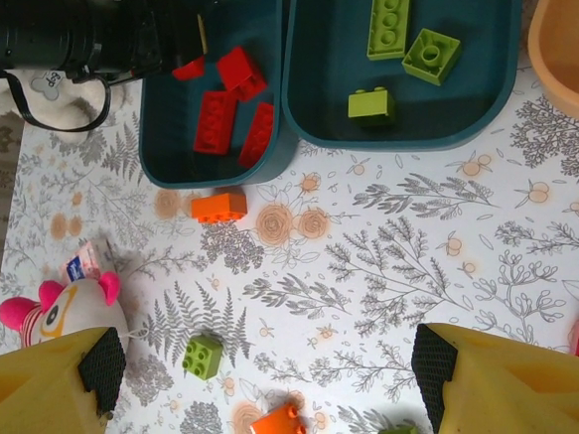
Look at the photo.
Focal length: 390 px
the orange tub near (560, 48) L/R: Right
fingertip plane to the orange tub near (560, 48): 22.3 centimetres
